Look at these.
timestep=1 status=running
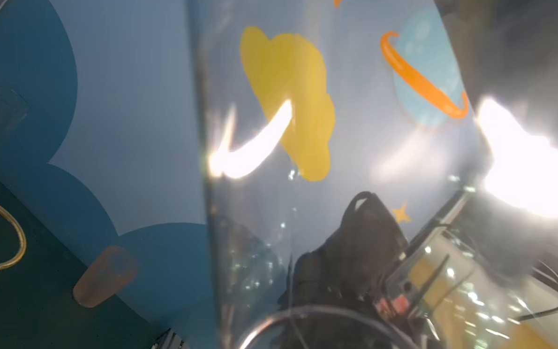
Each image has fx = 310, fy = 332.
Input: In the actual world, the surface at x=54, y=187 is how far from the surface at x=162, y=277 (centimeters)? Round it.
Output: 30
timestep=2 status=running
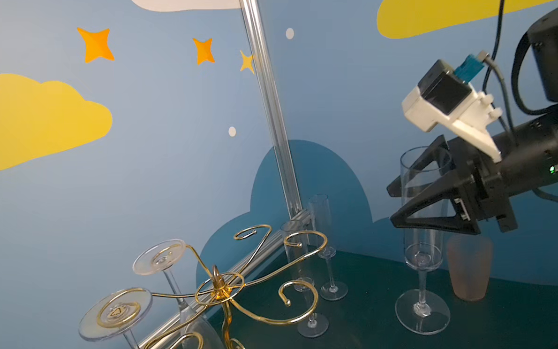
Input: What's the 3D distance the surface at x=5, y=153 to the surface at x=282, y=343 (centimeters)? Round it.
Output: 59
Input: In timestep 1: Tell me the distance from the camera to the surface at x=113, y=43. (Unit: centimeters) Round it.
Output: 62
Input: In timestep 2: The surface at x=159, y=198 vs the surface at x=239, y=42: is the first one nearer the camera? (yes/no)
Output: Yes
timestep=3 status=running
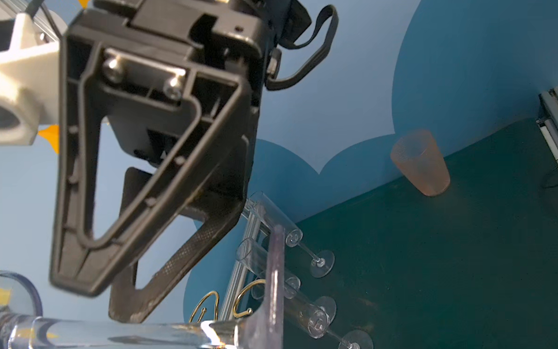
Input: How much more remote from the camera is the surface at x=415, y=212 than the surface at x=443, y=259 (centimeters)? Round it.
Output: 11
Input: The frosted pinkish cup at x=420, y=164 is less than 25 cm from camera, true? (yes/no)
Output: No
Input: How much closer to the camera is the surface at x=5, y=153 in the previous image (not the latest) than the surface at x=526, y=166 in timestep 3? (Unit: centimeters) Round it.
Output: 9
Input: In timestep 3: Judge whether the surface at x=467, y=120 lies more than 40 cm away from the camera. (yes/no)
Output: Yes
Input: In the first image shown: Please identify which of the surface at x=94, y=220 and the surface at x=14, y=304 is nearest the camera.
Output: surface at x=14, y=304
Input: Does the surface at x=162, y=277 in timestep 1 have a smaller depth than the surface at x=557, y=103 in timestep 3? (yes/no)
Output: No
